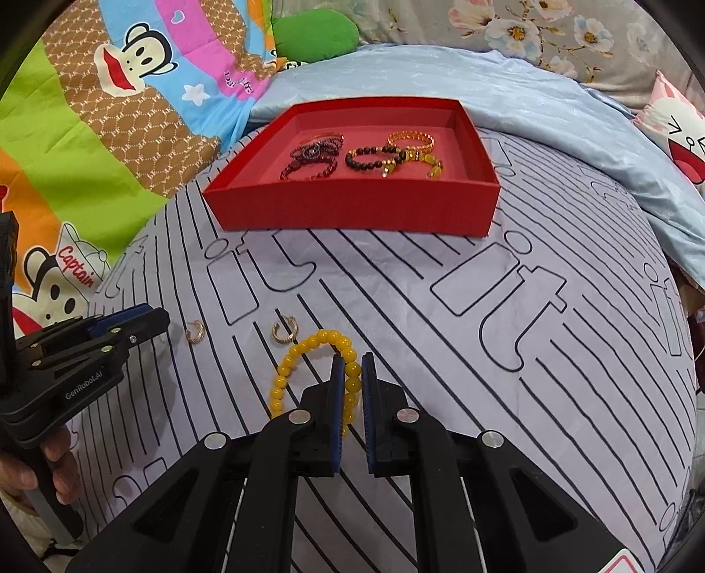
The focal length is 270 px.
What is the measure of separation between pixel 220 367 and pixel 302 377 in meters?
0.060

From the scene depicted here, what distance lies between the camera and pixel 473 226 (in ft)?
0.610

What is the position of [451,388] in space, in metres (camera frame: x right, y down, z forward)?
(0.055, 0.051, 0.140)

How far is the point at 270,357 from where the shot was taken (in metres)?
0.165

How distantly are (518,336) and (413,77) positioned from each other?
53.1cm

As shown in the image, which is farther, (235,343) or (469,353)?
(235,343)

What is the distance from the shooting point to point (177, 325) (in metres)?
0.190

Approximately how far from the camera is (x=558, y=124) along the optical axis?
0.909ft

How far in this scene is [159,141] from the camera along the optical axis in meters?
0.326

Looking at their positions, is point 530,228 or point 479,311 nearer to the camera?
point 479,311

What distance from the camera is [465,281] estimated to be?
176mm

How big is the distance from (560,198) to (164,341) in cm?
40.3

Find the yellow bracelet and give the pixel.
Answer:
(309, 352)

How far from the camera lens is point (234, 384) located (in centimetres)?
15.8

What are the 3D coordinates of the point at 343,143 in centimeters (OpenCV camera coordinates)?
(-1.4, -19.7, 31.1)

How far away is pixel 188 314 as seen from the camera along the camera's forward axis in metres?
0.194

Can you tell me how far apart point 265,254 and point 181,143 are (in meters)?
0.373

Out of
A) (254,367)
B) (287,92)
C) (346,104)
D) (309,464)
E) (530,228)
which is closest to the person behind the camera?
(309,464)
